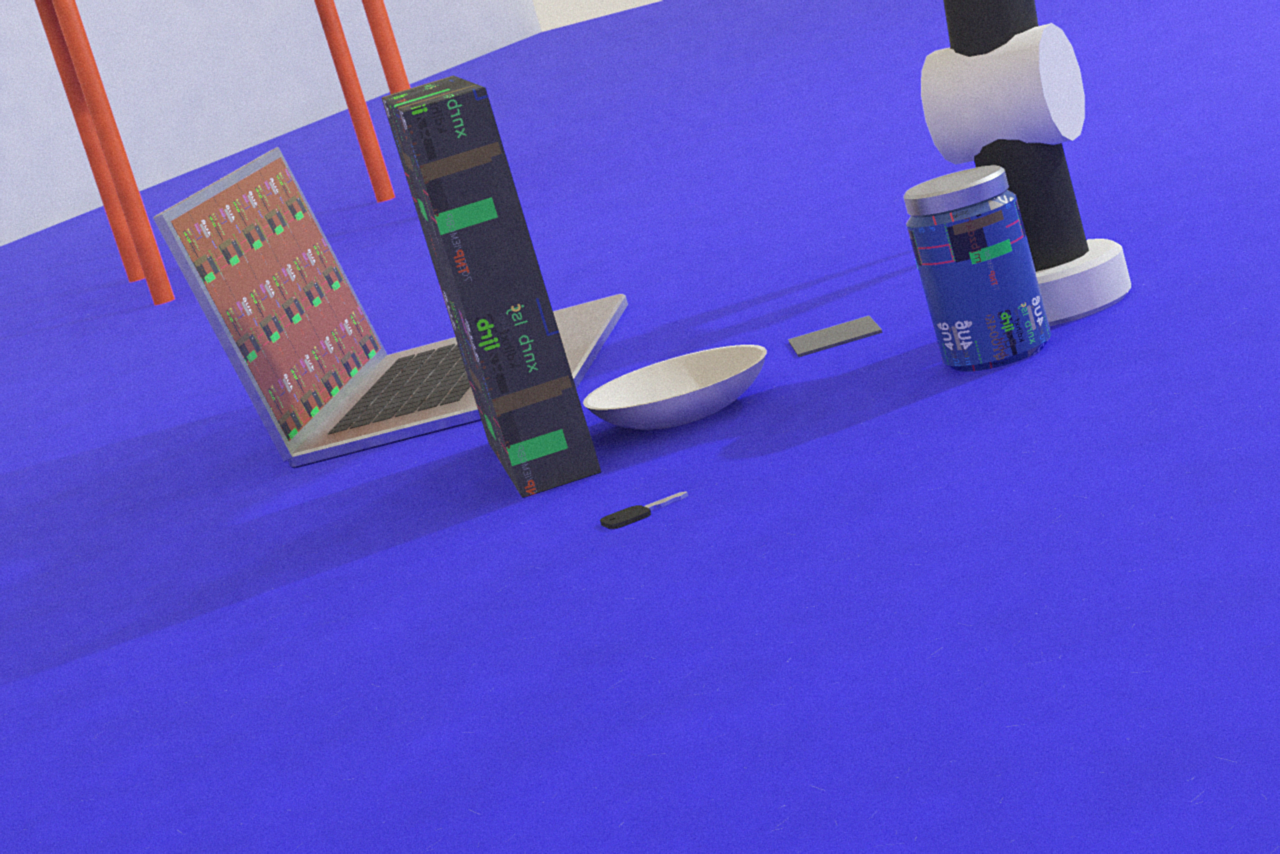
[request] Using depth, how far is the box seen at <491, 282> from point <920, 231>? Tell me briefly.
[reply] My estimate is 0.3 m.
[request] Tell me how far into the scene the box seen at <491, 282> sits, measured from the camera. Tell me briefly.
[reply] 1.6 m from the camera.
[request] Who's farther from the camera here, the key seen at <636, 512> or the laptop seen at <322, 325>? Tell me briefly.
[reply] The laptop, by depth.
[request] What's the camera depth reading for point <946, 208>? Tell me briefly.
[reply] Approximately 1.6 m.
